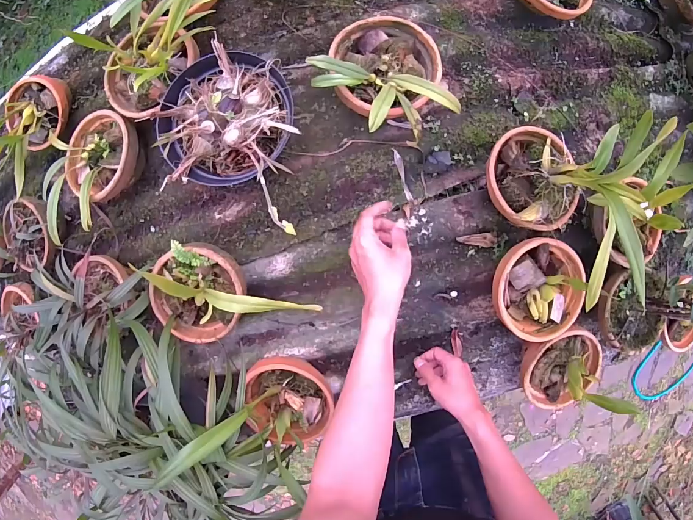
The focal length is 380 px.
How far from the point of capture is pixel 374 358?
429 mm

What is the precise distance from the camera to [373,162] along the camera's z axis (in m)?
0.561

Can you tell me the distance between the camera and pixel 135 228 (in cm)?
59.7

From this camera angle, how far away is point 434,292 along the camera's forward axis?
60.3 cm

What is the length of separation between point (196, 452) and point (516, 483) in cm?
41.6

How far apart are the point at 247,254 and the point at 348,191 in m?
0.190

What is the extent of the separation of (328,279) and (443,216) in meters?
0.209

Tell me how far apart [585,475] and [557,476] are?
184mm

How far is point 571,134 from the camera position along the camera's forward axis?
548 millimetres

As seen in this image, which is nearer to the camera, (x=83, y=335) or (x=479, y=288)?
(x=83, y=335)

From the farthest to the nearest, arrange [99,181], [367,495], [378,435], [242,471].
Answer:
[99,181]
[242,471]
[378,435]
[367,495]

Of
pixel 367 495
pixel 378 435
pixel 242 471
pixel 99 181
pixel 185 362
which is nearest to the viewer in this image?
pixel 367 495

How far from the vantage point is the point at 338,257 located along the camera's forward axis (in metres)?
0.592

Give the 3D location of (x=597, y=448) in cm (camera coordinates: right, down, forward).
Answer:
(117.3, 82.5, 128.1)

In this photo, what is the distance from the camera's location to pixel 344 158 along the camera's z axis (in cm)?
56.7

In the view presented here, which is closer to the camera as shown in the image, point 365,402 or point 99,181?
point 365,402

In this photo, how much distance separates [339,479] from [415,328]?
11.90 inches

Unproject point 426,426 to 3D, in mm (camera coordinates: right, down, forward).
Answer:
(172, 350, 730)

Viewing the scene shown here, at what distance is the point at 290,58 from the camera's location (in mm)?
520

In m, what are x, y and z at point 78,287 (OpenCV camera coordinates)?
(-0.389, 0.031, 0.445)

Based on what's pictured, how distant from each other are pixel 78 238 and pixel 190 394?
375 millimetres

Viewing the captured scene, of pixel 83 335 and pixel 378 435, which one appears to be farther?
pixel 83 335

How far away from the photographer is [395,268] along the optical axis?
461 millimetres
